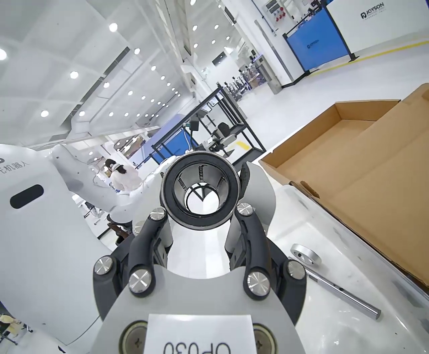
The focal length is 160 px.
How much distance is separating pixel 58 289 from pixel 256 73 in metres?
5.931

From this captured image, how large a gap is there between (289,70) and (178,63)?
3653 mm

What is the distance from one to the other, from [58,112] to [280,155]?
199.11 inches

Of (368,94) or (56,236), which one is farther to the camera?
(368,94)

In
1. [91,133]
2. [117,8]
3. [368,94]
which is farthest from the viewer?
[91,133]

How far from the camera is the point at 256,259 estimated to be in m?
0.065

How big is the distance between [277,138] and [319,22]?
2.563m

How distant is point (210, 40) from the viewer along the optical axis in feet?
17.096

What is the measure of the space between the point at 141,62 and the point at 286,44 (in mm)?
3864

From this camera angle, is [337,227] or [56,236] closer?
[337,227]

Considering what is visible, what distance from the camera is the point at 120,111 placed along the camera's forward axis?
548.1cm

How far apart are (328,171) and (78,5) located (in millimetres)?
4063

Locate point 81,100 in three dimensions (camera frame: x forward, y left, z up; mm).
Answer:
(4105, 3137, 1887)

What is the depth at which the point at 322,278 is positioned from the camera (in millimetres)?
254

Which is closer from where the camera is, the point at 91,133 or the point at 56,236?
the point at 56,236

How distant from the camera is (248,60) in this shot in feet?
16.675

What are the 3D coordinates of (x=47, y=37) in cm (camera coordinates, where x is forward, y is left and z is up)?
(237.0, 250.4, 221.3)

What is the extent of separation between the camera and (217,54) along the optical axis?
17.731ft

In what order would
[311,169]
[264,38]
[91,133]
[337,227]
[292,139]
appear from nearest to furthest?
[337,227] → [311,169] → [292,139] → [264,38] → [91,133]

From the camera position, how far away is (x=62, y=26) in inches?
94.75

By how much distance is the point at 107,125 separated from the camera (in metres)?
5.372

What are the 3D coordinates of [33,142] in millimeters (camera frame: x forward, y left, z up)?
(3772, 4087, 754)

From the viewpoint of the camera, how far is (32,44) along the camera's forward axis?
228.0 cm
